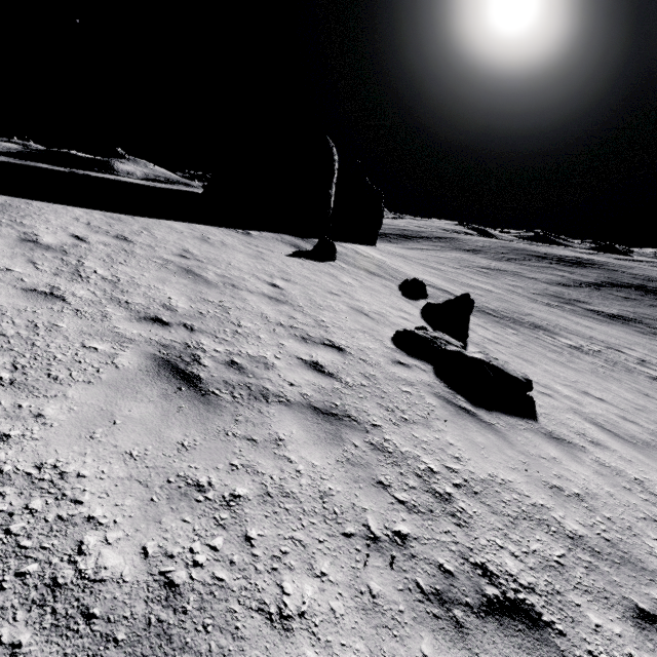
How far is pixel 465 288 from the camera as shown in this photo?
25.0m

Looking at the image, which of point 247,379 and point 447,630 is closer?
point 447,630

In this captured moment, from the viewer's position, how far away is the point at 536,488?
3.87 metres

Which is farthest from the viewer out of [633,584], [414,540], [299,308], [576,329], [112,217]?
[576,329]

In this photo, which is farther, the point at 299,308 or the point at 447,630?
the point at 299,308

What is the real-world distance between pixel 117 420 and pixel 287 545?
173 cm

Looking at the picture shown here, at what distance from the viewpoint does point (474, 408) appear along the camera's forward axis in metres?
5.47

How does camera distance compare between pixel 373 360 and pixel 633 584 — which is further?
pixel 373 360

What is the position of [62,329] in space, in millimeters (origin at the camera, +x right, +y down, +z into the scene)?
(-2993, 6, 3691)

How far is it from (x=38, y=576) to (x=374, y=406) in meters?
3.45

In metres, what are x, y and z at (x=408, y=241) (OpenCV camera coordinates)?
(18.00, -19.62, 74.31)

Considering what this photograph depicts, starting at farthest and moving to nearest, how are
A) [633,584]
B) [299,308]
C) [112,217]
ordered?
[112,217] → [299,308] → [633,584]

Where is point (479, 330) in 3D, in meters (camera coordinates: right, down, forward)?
(5.99, 0.06, 13.00)

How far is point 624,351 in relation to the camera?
1866 centimetres

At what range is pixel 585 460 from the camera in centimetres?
512

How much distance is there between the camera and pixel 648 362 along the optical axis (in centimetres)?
1744

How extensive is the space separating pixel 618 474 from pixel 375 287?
962 cm

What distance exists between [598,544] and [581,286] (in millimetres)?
45973

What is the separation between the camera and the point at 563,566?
289cm

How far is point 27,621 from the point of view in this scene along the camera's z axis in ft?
4.94

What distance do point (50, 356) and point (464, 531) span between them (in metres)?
4.20

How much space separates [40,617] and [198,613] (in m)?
0.71

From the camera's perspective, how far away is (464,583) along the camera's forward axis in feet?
7.93
